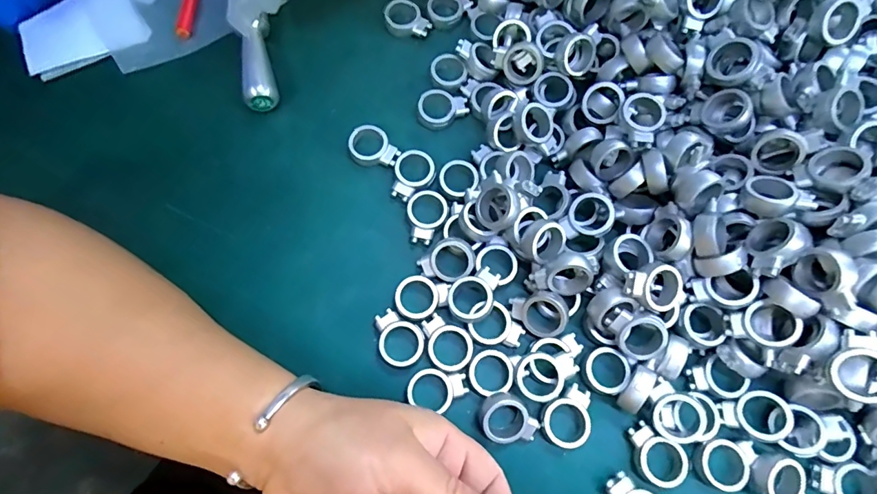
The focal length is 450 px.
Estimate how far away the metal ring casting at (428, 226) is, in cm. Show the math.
Edges: (426, 190), (426, 245)
Real span ~ 3.4 cm
Apparent span = 245 - 190 = 55 px
Depth = focal length * real span / apparent span = 450 * 3.4 / 55 = 27.8 cm
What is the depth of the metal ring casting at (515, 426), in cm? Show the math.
Edges: (478, 421), (537, 421)
Real span ~ 3.3 cm
Apparent span = 537 - 478 = 59 px
Depth = focal length * real span / apparent span = 450 * 3.3 / 59 = 25.2 cm
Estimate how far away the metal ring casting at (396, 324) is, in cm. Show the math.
Edges: (394, 311), (394, 367)
Real span ~ 3.2 cm
Apparent span = 367 - 311 = 56 px
Depth = focal length * real span / apparent span = 450 * 3.2 / 56 = 25.7 cm
